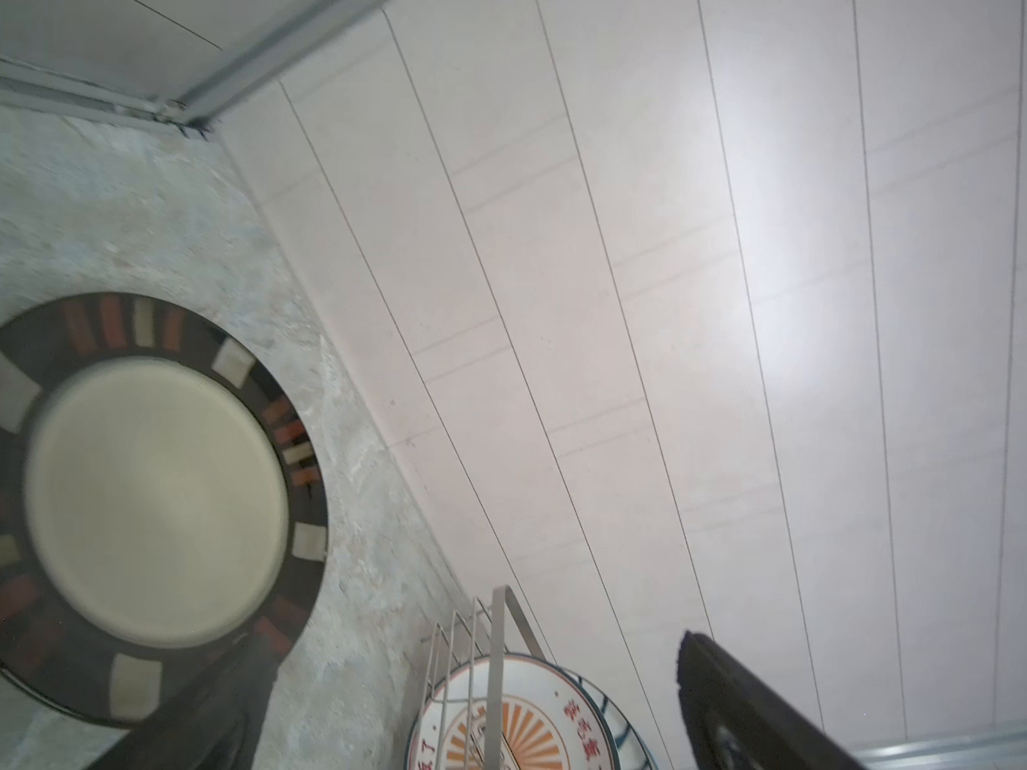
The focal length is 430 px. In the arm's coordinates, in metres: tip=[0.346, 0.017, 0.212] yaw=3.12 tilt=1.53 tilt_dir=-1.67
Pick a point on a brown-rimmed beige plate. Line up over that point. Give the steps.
Brown-rimmed beige plate: at (152, 499)
Where the gripper would land: left of the image
Offset right in the image ≈ -0.008 m, ignoring height (the point only appears right of the landing spot because of the viewpoint)
Offset up in the image ≈ 0.130 m
Image right, in the arm's axes = (cos(yaw), sin(yaw)) = (cos(3.12), sin(3.12)) = (-1.000, 0.022)
Image up, in the arm's axes = (-sin(yaw), cos(yaw)) = (-0.022, -1.000)
Move = offset right × image right + offset up × image up = -0.008 × (-1.000, 0.022) + 0.130 × (-0.022, -1.000) = (0.005, -0.130) m
New position = tip + move = (0.346, 0.017) + (0.005, -0.130) = (0.351, -0.113) m
Length of the move = √(0.005² + (-0.130)²) = 0.130 m
Already lined up (within 0.02 m)? 0.130 ≥ 0.02, so no
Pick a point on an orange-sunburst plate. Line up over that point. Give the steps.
Orange-sunburst plate: at (519, 720)
Where the gripper would land: left of the image
Offset right in the image ≈ 0.332 m
Offset up in the image ≈ 0.145 m
Image right, in the arm's axes = (cos(yaw), sin(yaw)) = (cos(3.12), sin(3.12)) = (-1.000, 0.022)
Image up, in the arm's axes = (-sin(yaw), cos(yaw)) = (-0.022, -1.000)
Move = offset right × image right + offset up × image up = 0.332 × (-1.000, 0.022) + 0.145 × (-0.022, -1.000) = (-0.335, -0.138) m
New position = tip + move = (0.346, 0.017) + (-0.335, -0.138) = (0.011, -0.121) m
Length of the move = √((-0.335)² + (-0.138)²) = 0.362 m
Already lined up (within 0.02 m)? 0.362 ≥ 0.02, so no
